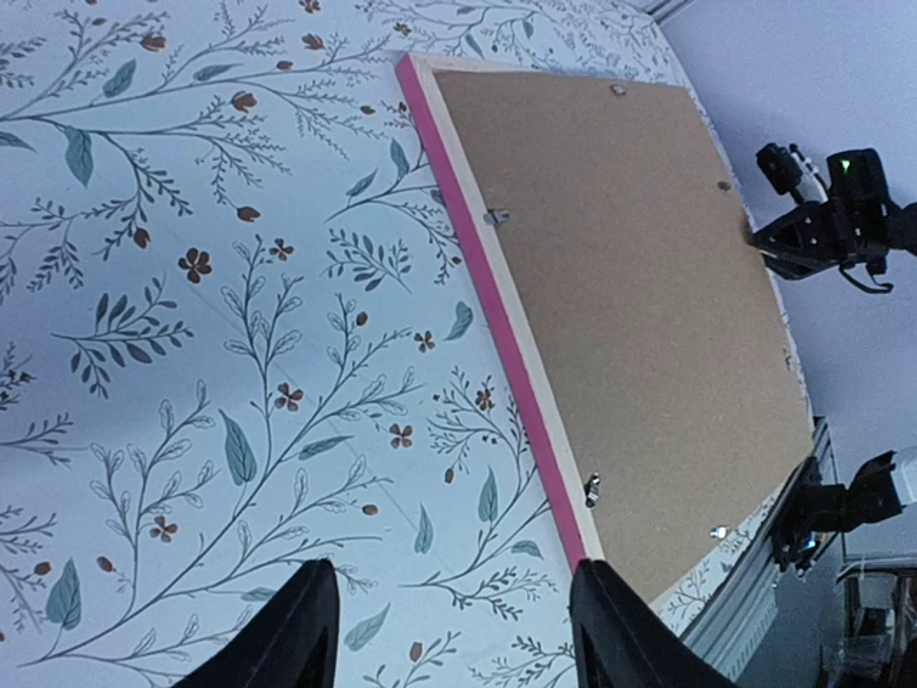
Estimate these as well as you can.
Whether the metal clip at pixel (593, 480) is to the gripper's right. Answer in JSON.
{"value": true}

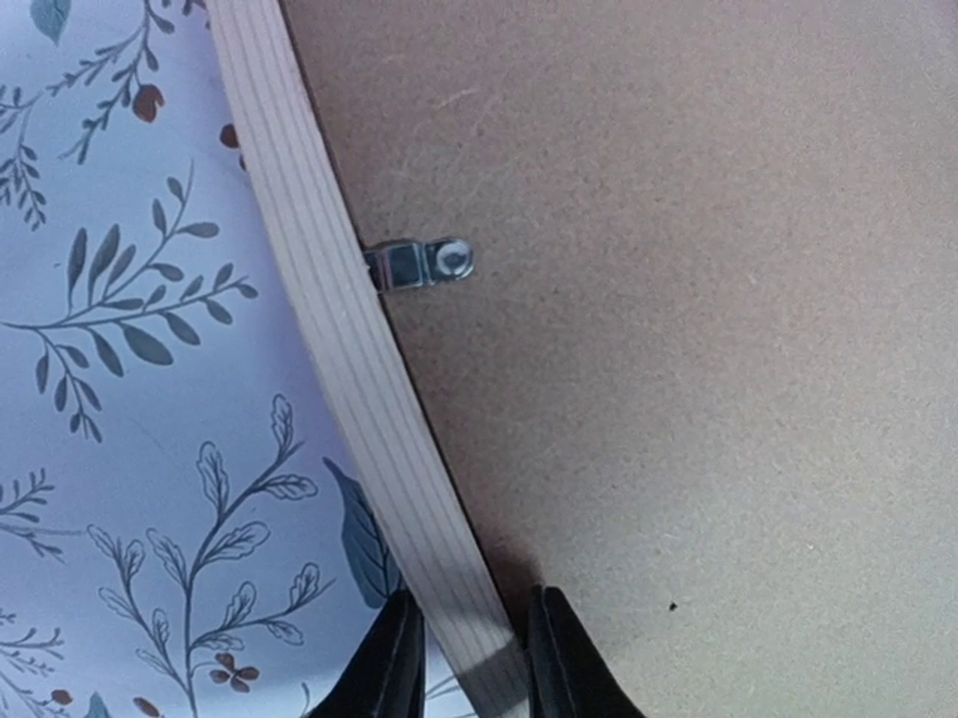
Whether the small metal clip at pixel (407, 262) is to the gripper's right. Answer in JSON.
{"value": false}

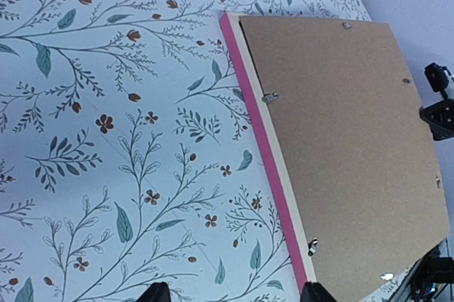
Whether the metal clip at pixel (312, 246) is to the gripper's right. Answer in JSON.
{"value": true}

